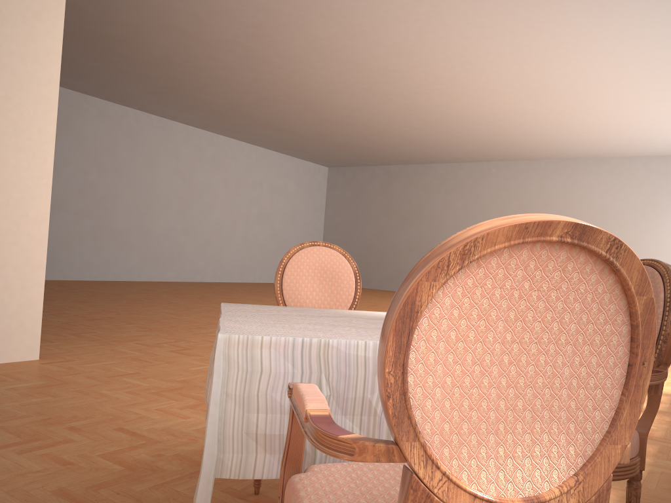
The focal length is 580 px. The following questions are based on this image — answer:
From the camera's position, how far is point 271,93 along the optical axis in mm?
11329

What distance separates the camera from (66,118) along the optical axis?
12139 millimetres

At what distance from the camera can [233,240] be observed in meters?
16.4

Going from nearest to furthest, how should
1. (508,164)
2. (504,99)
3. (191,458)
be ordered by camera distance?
(191,458)
(504,99)
(508,164)

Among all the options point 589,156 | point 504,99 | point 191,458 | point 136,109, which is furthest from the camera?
point 589,156

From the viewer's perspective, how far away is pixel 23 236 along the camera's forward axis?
395 cm

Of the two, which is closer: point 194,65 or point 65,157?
point 194,65

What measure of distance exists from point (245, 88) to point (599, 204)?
9.60m

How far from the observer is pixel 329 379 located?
127 cm

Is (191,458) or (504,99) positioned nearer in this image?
(191,458)

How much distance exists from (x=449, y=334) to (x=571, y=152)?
50.6 ft

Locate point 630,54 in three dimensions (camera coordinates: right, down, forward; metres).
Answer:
(4.10, -2.84, 8.06)

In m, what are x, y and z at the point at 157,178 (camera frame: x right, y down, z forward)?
(-4.33, -1.95, 14.14)

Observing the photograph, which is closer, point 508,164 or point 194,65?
point 194,65

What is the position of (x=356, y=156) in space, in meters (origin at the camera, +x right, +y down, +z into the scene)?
(0.62, -3.07, 17.53)

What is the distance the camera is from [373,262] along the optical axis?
61.7ft

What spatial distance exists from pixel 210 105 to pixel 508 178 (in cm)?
857

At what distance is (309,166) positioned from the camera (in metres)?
19.1

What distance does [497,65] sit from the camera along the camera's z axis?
29.1ft

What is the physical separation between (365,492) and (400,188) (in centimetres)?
1761

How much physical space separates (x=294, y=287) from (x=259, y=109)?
10.8 m

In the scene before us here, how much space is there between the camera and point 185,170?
48.7ft

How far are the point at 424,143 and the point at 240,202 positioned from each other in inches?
213
